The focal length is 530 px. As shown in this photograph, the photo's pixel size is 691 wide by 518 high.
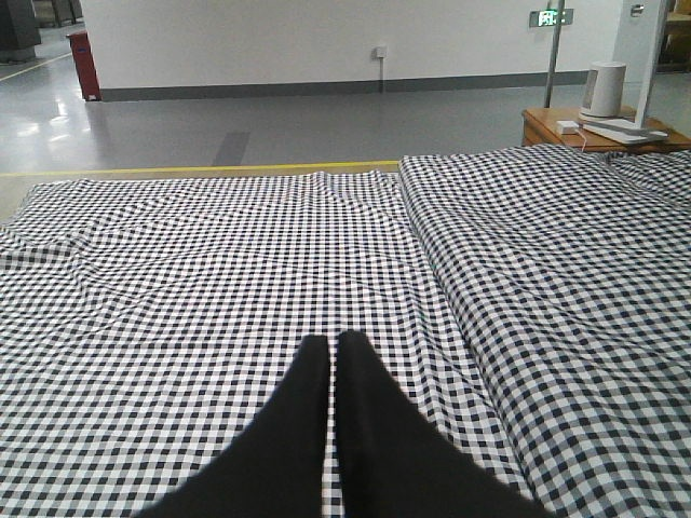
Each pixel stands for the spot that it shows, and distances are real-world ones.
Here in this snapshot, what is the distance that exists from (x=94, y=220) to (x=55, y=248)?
0.170 metres

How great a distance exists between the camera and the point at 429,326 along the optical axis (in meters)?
0.871

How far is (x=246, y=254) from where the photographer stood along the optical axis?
111.4cm

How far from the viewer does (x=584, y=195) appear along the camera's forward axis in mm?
1115

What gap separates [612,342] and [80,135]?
13.386ft

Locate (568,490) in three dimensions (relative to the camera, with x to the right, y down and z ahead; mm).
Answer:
(229, 250, 534)

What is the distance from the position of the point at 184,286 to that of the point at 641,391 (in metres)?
0.748

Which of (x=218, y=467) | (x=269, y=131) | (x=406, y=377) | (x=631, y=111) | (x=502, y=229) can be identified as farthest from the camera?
(x=269, y=131)

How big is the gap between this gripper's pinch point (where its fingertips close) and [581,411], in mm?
565

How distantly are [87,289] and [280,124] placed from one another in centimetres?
323.1

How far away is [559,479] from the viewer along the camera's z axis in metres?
0.549

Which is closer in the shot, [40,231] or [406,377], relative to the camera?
[406,377]

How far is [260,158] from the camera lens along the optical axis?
11.078 feet

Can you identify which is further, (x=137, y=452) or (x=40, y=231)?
(x=40, y=231)

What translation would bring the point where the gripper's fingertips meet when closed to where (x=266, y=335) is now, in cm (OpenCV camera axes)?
(-11.3, 12.9, 74.3)

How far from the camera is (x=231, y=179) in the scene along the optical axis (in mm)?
1535

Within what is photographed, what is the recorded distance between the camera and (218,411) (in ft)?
2.342

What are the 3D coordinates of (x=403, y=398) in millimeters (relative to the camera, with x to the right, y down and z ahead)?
(11, 26, 88)

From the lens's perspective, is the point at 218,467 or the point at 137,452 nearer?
the point at 218,467

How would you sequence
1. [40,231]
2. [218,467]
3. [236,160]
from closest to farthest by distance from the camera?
1. [218,467]
2. [40,231]
3. [236,160]

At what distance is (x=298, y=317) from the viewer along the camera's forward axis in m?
0.907

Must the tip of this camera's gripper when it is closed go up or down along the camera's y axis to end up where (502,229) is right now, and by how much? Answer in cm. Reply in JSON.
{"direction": "up", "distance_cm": 4.5}

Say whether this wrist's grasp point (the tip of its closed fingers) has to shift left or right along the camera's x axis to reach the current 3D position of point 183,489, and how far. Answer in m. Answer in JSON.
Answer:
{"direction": "left", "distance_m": 0.018}

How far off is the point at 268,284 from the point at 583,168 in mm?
776

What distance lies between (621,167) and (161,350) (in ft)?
3.933

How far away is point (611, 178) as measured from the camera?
1.187m

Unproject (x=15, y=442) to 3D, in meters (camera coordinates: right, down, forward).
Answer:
(-0.405, 0.260, 0.679)
